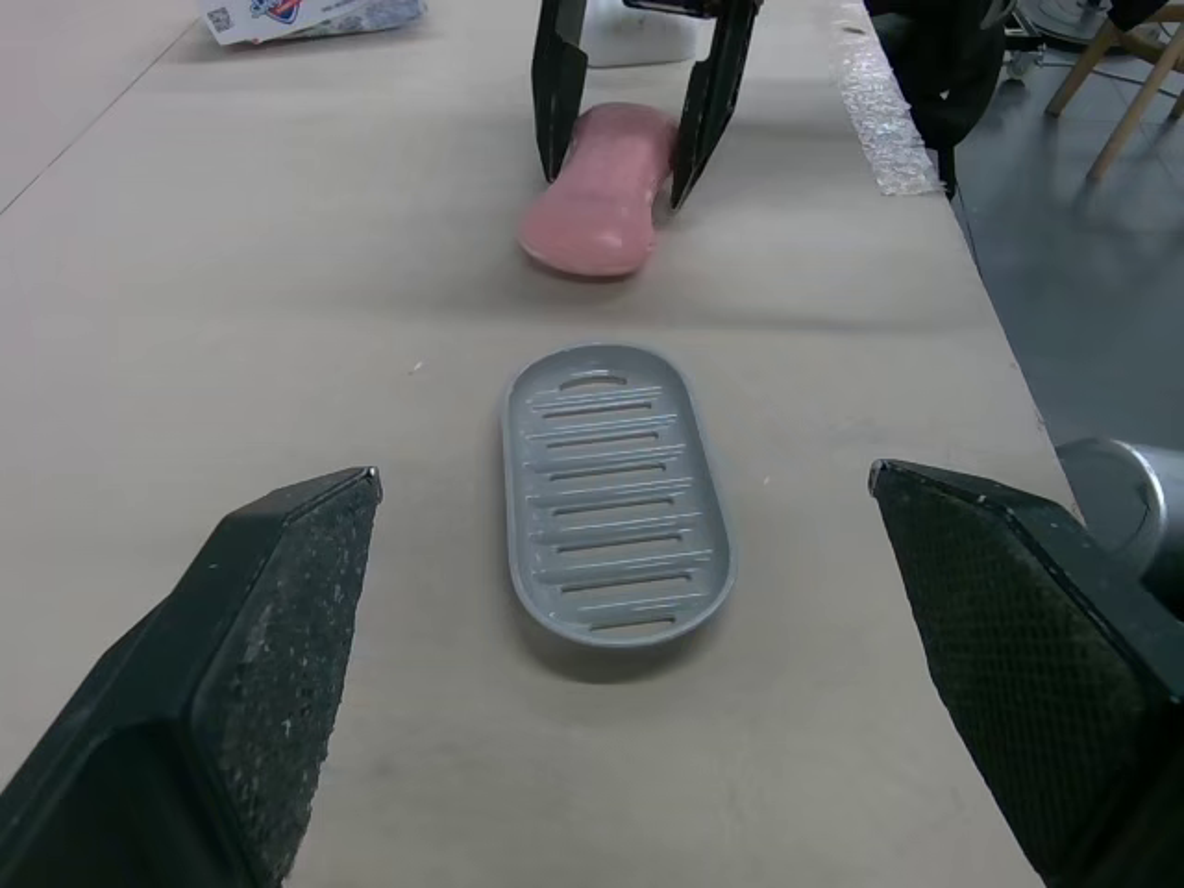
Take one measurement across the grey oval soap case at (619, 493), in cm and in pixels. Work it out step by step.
Real size ≈ 5.6 cm
Opposite edges: (507, 516), (711, 476)
Size in the image = √((711 − 507)² + (516 − 476)²) = 208 px
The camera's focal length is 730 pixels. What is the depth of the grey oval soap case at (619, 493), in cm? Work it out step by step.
Depth = focal length × real size ÷ size in the image = 730 × 5.6 ÷ 208 = 19.7 cm
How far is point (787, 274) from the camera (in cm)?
25.9
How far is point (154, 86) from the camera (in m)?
0.377
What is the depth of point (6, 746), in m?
0.158
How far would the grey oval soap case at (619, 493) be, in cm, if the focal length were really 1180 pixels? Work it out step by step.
Depth = focal length × real size ÷ size in the image = 1180 × 5.6 ÷ 208 = 31.8 cm
